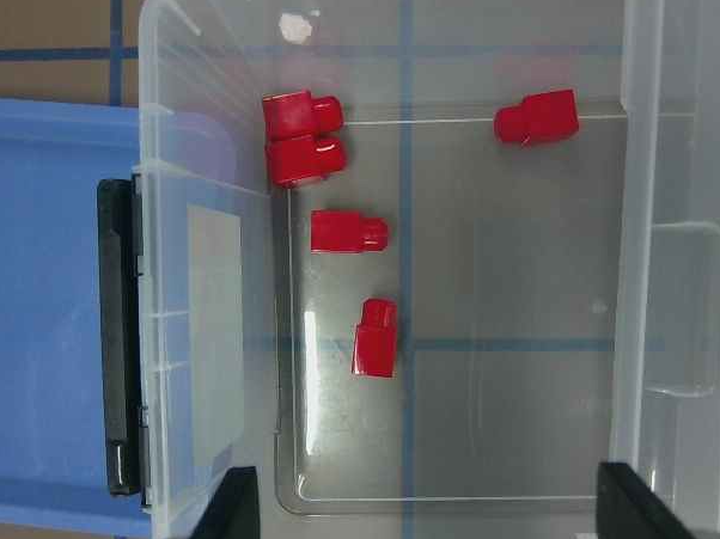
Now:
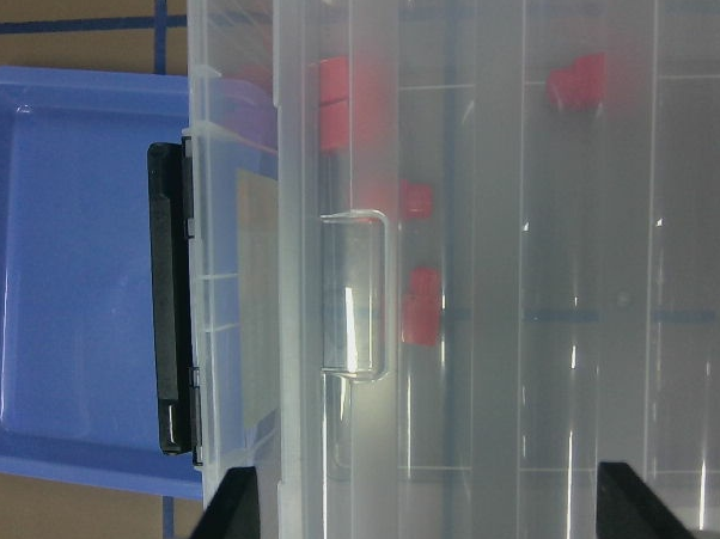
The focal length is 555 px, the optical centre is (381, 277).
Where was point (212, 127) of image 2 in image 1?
[162, 165]
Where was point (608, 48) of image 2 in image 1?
[555, 87]
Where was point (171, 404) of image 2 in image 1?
[120, 444]
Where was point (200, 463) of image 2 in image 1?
[149, 505]
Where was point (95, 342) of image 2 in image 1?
[43, 377]
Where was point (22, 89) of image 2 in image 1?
out of view
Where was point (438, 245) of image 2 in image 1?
[395, 276]
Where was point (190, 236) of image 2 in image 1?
[140, 273]
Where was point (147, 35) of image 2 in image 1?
[102, 66]
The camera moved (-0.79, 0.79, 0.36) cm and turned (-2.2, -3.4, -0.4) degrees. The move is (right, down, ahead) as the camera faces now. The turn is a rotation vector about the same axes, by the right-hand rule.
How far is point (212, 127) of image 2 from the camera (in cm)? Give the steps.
In image 1: (162, 165)
Lens distortion: small
Corrected for the turn = (162, 165) rotated by (2.2, 3.4, 0.4) degrees = (198, 144)
Parallax in y = 144 - 127 = 17 px
Pixels from centre = 144 - 277 = -133 px
Depth = (focal length * move down - pixels from centre * move ahead) / parallax = (555 * 0.79 - (-133) * 0.36) / 17 = (438.45 - (-47.88)) / 17 = 486.33 / 17 = 28.6 cm
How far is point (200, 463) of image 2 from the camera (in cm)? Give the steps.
In image 1: (149, 505)
Lens distortion: small
Corrected for the turn = (149, 505) rotated by (2.2, 3.4, 0.4) degrees = (188, 474)
Parallax in x = 188 - 200 = -12 px
Pixels from centre = 188 - 381 = -193 px
Depth = (focal length * move right - pixels from centre * move ahead) / parallax = (555 * (-0.79) - (-193) * 0.36) / (-12) = (-438.45 - (-69.48)) / (-12) = -368.97 / (-12) = 30.7 cm
